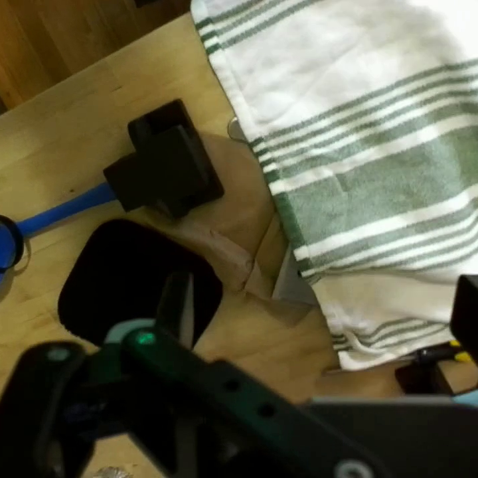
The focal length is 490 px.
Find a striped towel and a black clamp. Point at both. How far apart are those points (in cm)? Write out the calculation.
Striped towel: pixel (442, 115), depth ≈ 42.3 cm
Black clamp: pixel (162, 178), depth ≈ 43.6 cm
Gap in the image plane ≈ 25.1 cm
Depth gap = 43.6 - 42.3 = 1.3 cm
Straight-line distance = sqrt(gap in the image plane^2 + depth gap^2) = sqrt(25.1^2 + 1.3^2) = 25.1 cm
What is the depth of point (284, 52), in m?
0.422
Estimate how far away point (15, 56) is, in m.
1.320
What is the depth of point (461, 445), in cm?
8.5
